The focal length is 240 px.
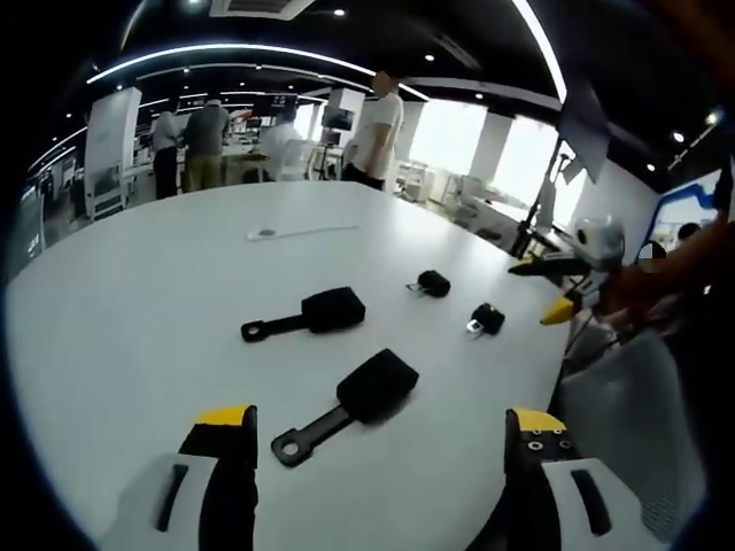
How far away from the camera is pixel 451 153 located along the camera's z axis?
433.0 cm

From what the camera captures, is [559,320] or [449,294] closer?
[559,320]

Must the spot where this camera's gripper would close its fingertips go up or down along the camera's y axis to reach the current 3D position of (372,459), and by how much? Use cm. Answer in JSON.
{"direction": "down", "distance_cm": 8.9}

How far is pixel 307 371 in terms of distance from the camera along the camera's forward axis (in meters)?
0.242

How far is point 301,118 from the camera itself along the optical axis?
16.297ft

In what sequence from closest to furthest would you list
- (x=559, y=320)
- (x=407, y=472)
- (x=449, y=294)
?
1. (x=407, y=472)
2. (x=559, y=320)
3. (x=449, y=294)

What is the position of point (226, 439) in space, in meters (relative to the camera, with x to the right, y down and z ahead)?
(-0.055, 0.053, 0.064)

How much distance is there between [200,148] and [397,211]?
200.4 centimetres

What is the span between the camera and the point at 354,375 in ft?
0.732

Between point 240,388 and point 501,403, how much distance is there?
299mm

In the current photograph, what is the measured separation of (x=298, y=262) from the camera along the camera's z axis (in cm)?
41.1

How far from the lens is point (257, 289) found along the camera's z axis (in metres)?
0.326

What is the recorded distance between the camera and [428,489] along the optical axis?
16.1 cm

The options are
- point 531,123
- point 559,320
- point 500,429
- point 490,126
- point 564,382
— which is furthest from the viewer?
point 490,126

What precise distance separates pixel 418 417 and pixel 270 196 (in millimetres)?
759

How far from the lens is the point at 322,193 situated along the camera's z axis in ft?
2.719

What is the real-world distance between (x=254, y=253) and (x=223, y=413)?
38.5 centimetres

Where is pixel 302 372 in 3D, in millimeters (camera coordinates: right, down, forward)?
(-80, 83, 239)

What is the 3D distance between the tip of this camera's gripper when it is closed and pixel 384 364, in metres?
0.121

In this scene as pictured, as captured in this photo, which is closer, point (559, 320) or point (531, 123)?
point (559, 320)

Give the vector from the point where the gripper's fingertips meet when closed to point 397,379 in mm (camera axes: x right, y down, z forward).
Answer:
(15, 24, 109)

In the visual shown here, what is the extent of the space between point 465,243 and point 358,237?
1.161 ft

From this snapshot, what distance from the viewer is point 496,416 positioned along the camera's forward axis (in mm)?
239

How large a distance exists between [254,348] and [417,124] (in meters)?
6.044

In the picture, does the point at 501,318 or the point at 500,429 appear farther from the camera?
the point at 501,318

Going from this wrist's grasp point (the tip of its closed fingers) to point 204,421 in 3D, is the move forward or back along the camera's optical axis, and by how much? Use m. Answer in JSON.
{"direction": "back", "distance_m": 0.045}

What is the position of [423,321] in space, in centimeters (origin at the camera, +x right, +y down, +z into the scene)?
(6.6, 4.2, 35.6)
